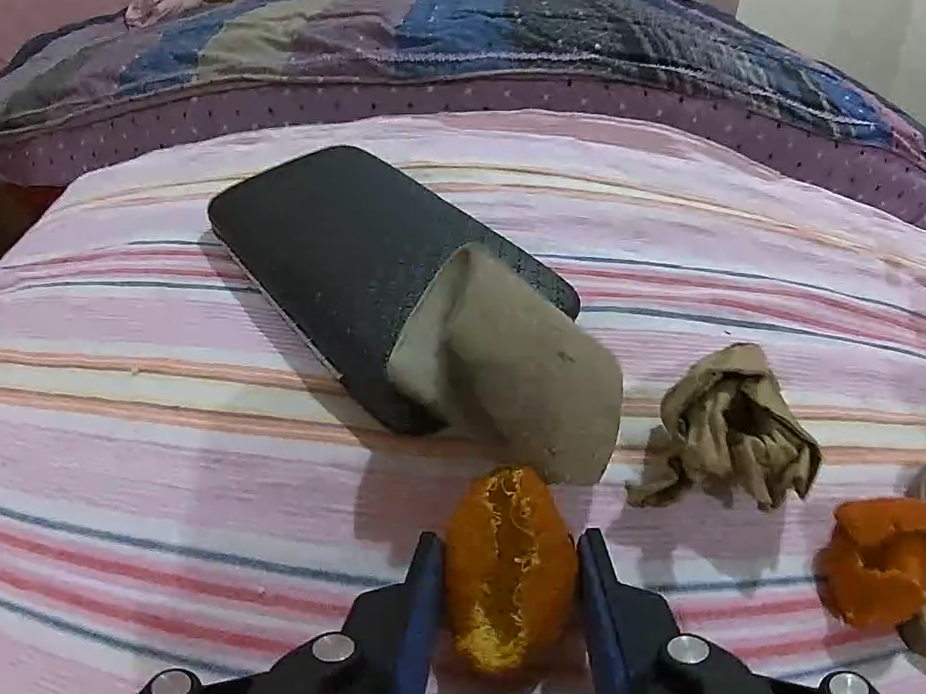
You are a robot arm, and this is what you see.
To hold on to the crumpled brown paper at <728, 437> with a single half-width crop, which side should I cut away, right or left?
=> left
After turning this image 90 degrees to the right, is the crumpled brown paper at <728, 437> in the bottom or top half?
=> bottom
